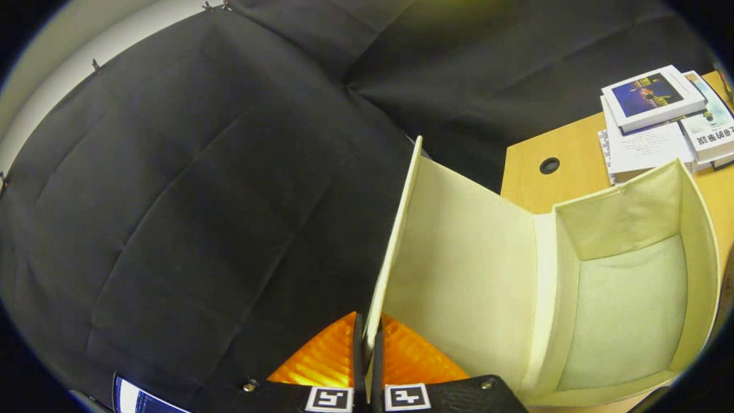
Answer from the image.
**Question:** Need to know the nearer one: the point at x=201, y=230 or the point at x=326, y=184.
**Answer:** the point at x=201, y=230

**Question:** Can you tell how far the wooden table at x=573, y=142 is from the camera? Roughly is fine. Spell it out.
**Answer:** fifty-one centimetres

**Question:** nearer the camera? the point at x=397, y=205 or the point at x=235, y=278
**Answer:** the point at x=235, y=278

